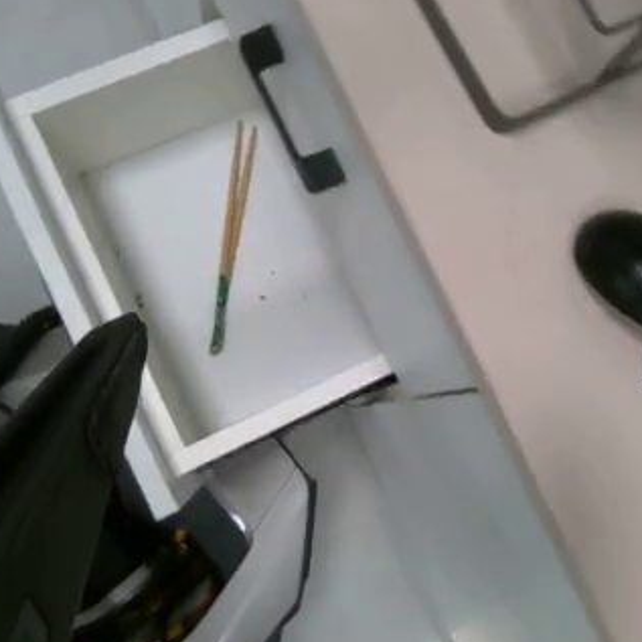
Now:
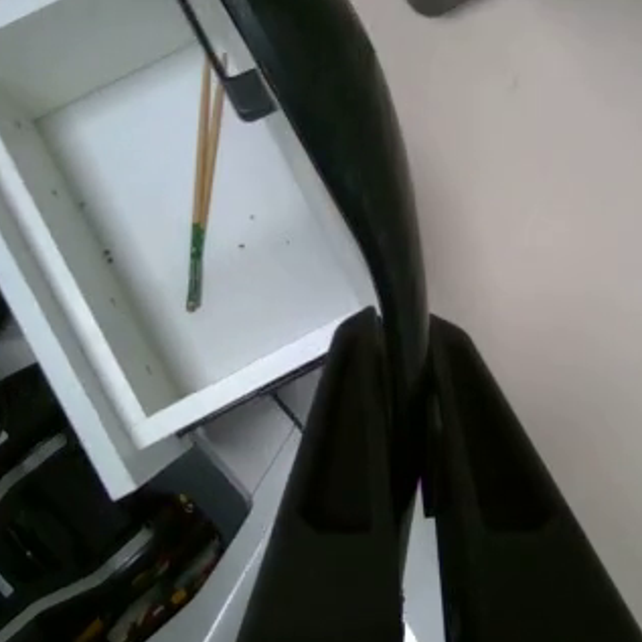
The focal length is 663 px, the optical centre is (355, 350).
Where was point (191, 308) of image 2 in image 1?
[214, 352]
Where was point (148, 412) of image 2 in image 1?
[185, 442]
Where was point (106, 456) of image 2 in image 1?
[152, 478]
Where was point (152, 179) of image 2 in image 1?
[186, 234]
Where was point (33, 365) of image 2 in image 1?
hidden
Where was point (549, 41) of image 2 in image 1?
[587, 154]
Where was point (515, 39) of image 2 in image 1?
[564, 152]
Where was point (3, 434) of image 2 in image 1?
hidden
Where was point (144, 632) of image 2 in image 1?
out of view
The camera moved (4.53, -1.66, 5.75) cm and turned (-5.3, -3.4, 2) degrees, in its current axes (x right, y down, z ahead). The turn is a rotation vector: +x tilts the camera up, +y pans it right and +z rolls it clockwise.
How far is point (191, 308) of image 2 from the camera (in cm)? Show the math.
In image 1: (214, 352)
Lens distortion: small
Without the rotation = (214, 352) rotated by (5.3, 3.4, -2) degrees = (253, 295)
Disparity in x = 253 - 191 = 62 px
Pixels from centre = 253 - 355 = -102 px
Depth = (focal length * move right - pixels from centre * move ahead) / disparity = (663 * 4.53 - (-102) * 5.75) / 62 = (3003.39 - (-586.5)) / 62 = 3589.89 / 62 = 57.9 cm
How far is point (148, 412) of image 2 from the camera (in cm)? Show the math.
In image 1: (185, 442)
Lens distortion: small
Without the rotation = (185, 442) rotated by (5.3, 3.4, -2) degrees = (230, 384)
Disparity in x = 230 - 148 = 82 px
Pixels from centre = 230 - 355 = -125 px
Depth = (focal length * move right - pixels from centre * move ahead) / disparity = (663 * 4.53 - (-125) * 5.75) / 82 = (3003.39 - (-718.75)) / 82 = 3722.14 / 82 = 45.4 cm
